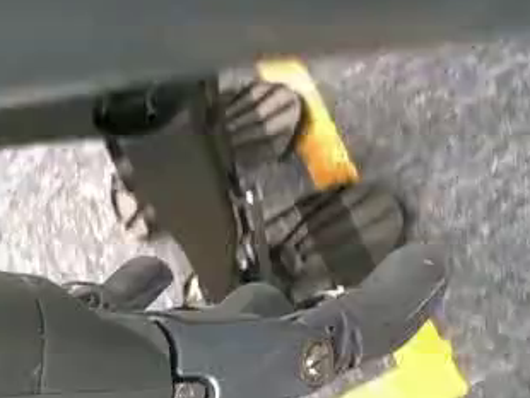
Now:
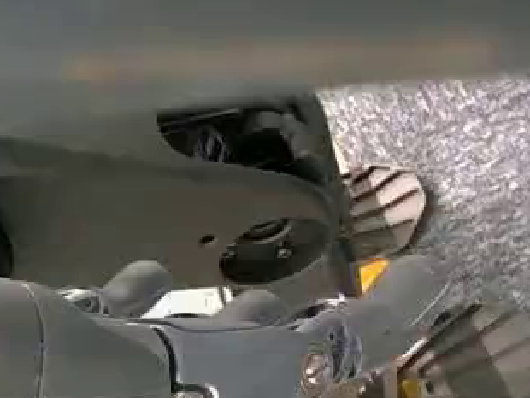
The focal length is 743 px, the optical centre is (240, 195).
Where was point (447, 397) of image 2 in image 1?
[319, 267]
